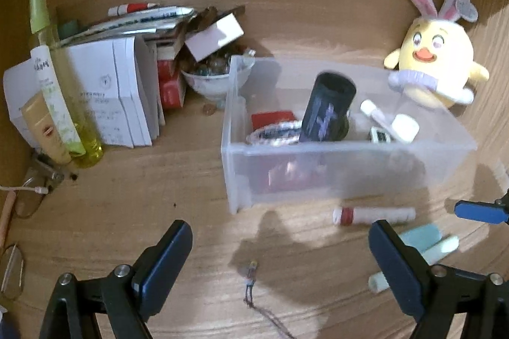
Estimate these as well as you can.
<question>In the picture, if the yellow bunny plush near <435, 66> slid a little to the left, would the sideways gap between the yellow bunny plush near <435, 66> and the red cap near <347, 216> widen?
A. no B. yes</question>
<answer>A.</answer>
<question>Dragging the red cap near <347, 216> to the left in the image: toward the centre or away from the centre?
A. toward the centre B. away from the centre</question>
<answer>A.</answer>
<question>Suppose the yellow bunny plush near <435, 66> moved straight down the image without any sideways drift. Would it end up in the left half of the frame?
A. yes B. no</question>
<answer>B.</answer>
<question>In a re-render with exponential distance fog, which would show stronger contrast, the yellow bunny plush near <435, 66> or the dark tube near <328, 113>?
A. the yellow bunny plush B. the dark tube</question>
<answer>B.</answer>
